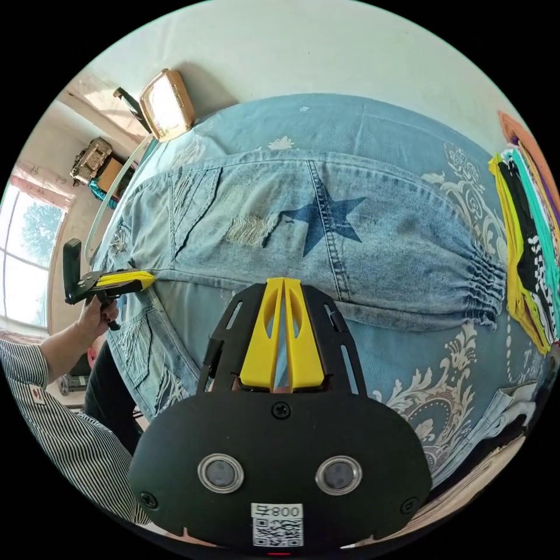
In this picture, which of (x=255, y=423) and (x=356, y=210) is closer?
(x=255, y=423)

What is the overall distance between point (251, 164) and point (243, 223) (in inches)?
5.62

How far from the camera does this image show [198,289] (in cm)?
25.6

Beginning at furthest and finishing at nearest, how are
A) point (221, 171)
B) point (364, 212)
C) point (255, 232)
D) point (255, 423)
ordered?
point (221, 171), point (255, 232), point (364, 212), point (255, 423)

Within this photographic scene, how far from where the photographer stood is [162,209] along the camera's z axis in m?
0.35

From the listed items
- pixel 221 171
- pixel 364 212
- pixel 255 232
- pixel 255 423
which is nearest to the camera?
pixel 255 423

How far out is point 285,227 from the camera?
22.5 centimetres

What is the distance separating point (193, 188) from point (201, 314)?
30.0 cm

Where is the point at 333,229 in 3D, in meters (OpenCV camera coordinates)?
(0.068, -0.073, 0.203)

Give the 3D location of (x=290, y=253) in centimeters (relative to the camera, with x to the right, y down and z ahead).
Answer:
(1.2, -4.2, 21.6)

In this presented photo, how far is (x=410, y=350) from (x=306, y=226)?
208 millimetres

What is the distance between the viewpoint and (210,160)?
12.66 inches

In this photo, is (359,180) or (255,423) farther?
(359,180)

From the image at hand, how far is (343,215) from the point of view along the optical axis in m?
0.20

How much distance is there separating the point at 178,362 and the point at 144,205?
485 millimetres

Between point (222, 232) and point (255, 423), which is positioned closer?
point (255, 423)

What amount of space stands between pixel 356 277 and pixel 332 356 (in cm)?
14.0

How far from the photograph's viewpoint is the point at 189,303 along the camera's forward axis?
0.842 feet

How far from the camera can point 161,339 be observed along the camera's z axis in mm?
246

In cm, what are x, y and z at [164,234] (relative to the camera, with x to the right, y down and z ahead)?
(-28.0, -12.0, 32.3)

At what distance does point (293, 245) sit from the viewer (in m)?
0.22

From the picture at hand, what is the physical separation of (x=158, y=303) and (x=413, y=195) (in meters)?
0.48

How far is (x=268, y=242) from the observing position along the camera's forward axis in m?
0.23
